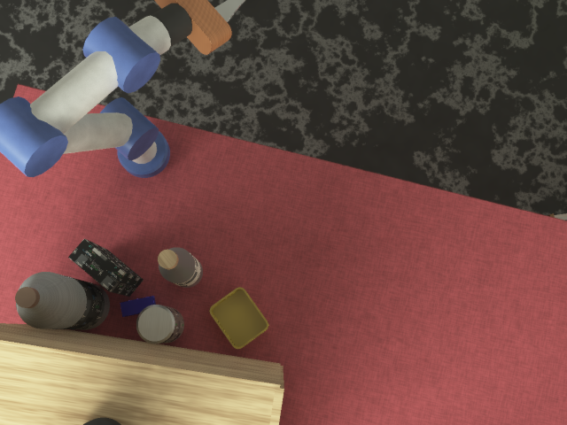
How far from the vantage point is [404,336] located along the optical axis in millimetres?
1278

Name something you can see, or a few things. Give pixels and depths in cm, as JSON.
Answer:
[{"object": "box", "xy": [105, 268], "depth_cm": 113.9}, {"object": "bottle", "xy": [180, 267], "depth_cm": 111.9}]

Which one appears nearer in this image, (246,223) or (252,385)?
(252,385)

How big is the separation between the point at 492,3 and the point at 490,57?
0.187m

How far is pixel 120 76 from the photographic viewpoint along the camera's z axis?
3.130 feet

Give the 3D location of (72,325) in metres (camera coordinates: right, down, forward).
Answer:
(-0.348, 0.186, 1.124)

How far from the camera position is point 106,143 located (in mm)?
1074

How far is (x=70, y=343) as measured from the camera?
34.21 inches

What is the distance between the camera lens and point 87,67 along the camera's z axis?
3.076ft

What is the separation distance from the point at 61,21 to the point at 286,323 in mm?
1436

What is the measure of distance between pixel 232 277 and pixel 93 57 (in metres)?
0.513

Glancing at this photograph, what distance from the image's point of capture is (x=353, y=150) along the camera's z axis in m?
2.136

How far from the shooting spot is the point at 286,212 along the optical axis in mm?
1318

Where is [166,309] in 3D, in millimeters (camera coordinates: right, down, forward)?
(-199, 165, 1166)

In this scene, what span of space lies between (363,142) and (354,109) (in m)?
0.113

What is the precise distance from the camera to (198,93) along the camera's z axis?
7.109 feet

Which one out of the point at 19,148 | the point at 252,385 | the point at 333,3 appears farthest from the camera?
the point at 333,3

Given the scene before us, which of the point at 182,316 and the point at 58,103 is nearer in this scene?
the point at 58,103
